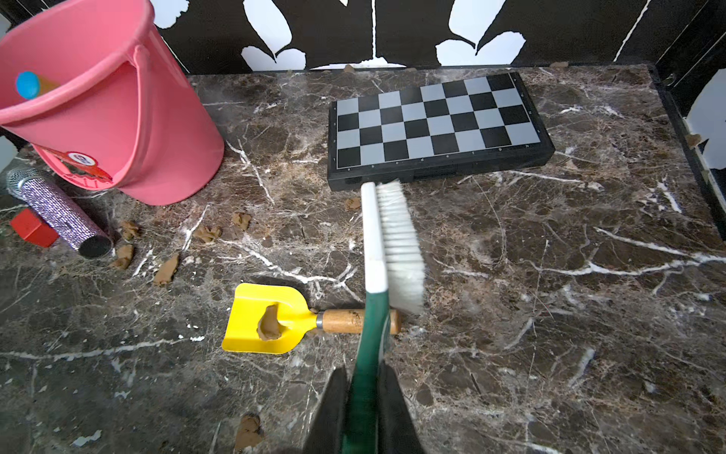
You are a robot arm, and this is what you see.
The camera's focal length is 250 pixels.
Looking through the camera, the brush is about 119 millimetres away.
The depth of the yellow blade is 294 millimetres.
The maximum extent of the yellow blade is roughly 100 millimetres.
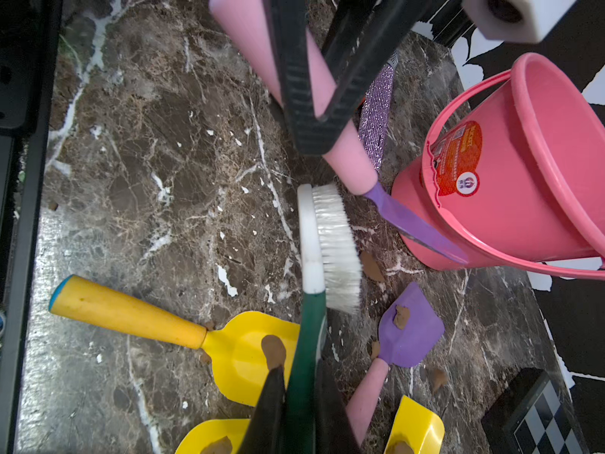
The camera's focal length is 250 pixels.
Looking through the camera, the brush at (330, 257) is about 122 millimetres away.
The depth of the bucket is 221 millimetres.
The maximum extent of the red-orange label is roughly 74 millimetres.
